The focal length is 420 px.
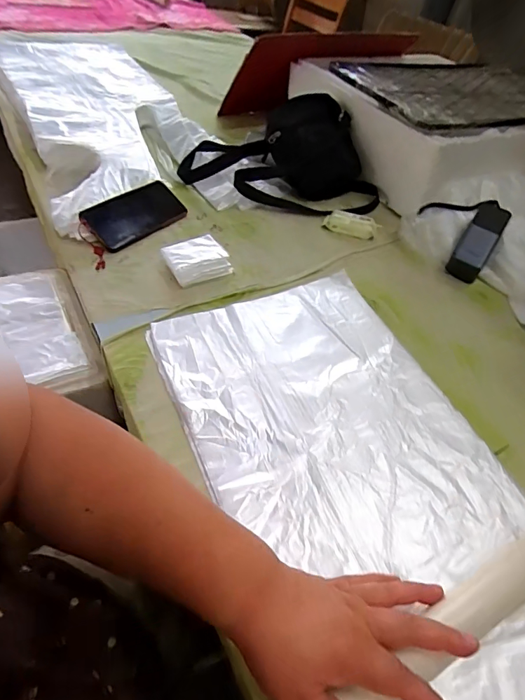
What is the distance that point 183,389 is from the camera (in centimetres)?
50.5

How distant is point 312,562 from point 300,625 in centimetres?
9.9

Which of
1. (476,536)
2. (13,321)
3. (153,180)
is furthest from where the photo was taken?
(153,180)

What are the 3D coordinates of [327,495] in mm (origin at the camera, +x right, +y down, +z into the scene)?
(68, 150, 423)

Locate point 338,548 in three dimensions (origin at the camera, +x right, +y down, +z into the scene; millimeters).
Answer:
(73, 188, 388)

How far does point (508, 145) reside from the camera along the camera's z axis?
0.757m

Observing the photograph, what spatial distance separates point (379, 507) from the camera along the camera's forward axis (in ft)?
1.369

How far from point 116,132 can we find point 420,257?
2.150ft

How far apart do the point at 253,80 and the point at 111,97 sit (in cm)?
34.1

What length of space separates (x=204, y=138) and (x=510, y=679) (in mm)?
985

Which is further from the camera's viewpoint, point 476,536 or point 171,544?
point 476,536

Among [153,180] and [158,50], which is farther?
[158,50]

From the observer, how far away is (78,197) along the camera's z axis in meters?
0.707

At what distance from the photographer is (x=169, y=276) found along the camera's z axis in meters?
0.652

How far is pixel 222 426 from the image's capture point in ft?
1.552

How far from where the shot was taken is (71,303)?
698mm

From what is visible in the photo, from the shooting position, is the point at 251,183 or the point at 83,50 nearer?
the point at 251,183

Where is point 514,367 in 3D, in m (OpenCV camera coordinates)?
(0.349, 0.025, 0.557)

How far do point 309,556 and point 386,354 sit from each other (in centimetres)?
28.3

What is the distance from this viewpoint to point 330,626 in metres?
0.287

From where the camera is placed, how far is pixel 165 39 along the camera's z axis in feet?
4.893

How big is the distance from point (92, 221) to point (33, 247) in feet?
2.562

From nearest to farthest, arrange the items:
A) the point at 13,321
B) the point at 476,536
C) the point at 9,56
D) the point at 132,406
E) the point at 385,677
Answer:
the point at 385,677, the point at 476,536, the point at 132,406, the point at 13,321, the point at 9,56
